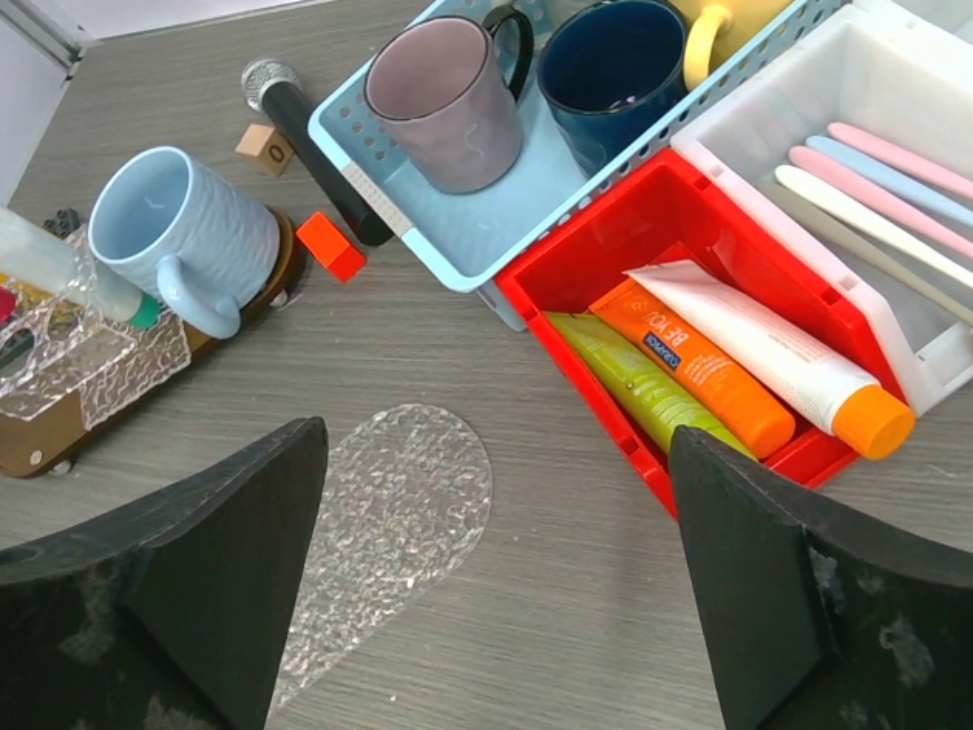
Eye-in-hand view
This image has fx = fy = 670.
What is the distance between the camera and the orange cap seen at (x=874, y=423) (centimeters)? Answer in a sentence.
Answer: The orange cap seen at (x=874, y=423) is at a depth of 27.3 cm.
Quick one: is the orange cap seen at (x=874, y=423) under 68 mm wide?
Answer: yes
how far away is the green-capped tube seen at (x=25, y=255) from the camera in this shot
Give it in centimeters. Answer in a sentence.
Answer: Along the camera's viewing axis, the green-capped tube seen at (x=25, y=255) is 42.6 cm out.
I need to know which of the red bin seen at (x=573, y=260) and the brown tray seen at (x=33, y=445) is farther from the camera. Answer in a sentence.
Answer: Depth comparison of the red bin seen at (x=573, y=260) and the brown tray seen at (x=33, y=445): the farther is the brown tray.
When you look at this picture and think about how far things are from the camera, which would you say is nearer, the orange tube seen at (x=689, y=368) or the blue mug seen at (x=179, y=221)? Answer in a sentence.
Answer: Of the orange tube seen at (x=689, y=368) and the blue mug seen at (x=179, y=221), the one in front from the camera's view is the orange tube.
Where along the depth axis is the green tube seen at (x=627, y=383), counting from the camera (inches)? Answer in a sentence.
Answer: In this image, the depth of the green tube seen at (x=627, y=383) is roughly 13.3 in.
